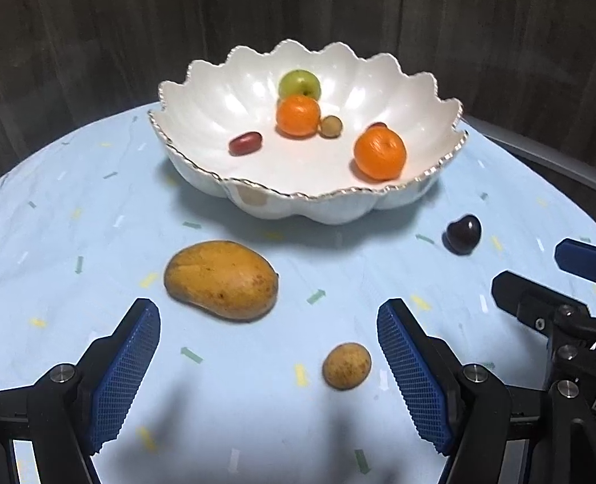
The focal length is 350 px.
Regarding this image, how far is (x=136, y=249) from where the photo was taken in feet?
0.819

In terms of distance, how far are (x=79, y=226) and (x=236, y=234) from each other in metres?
0.140

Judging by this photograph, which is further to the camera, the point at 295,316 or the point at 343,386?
the point at 295,316

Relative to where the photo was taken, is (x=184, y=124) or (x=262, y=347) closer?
(x=262, y=347)

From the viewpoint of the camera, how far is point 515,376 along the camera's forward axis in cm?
18.6

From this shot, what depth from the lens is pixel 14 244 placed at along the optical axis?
0.778ft

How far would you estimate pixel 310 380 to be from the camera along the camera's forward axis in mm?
193

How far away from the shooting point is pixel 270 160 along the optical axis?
0.316m

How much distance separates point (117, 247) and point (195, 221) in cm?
6.7

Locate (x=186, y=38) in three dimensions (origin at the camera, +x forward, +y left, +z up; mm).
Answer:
(559, 207, 384)

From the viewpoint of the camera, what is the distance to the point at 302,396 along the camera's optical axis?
0.611ft

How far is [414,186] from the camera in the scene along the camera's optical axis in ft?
0.728

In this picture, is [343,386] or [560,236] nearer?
[343,386]

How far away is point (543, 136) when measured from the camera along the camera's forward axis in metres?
0.447

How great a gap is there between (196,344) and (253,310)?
43 mm

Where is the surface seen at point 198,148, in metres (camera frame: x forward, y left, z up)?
(0.307, 0.092, 0.086)

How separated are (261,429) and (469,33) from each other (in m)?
0.535

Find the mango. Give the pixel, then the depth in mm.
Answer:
(222, 280), 201 mm
